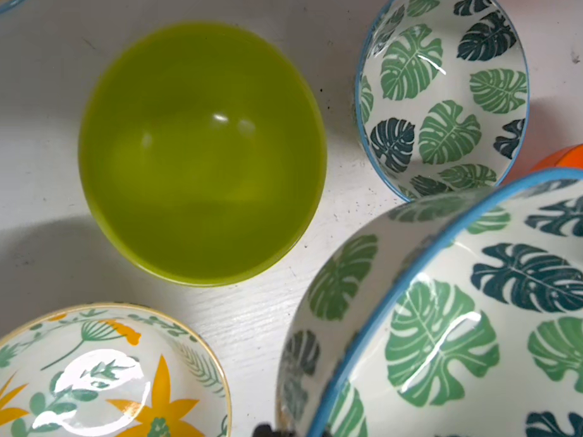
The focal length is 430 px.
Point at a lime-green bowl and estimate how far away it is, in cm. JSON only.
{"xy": [203, 151], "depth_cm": 23.2}
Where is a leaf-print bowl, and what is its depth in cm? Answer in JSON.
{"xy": [470, 361], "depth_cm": 15.7}
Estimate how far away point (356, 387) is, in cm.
14.8
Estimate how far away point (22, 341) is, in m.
0.182
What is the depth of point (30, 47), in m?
0.207
